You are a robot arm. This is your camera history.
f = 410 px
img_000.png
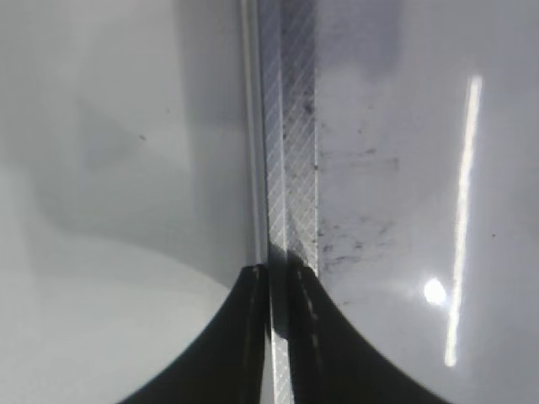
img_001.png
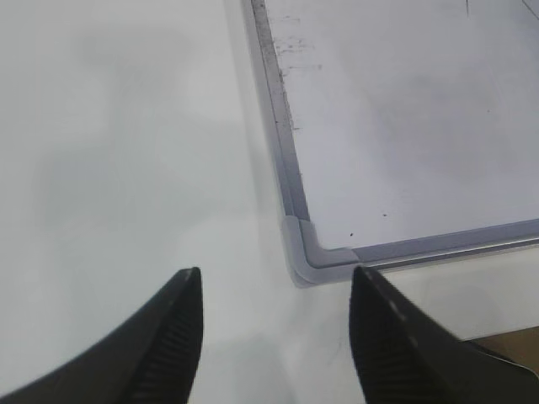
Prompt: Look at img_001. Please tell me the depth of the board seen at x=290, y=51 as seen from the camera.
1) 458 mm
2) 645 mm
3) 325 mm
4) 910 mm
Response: 3) 325 mm

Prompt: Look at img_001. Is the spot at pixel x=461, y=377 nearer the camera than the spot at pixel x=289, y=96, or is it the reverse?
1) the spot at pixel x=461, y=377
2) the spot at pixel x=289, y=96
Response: 1) the spot at pixel x=461, y=377

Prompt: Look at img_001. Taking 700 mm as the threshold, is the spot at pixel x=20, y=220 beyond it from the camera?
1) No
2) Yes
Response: 1) No

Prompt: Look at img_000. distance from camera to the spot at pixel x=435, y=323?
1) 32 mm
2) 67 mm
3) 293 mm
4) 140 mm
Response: 4) 140 mm

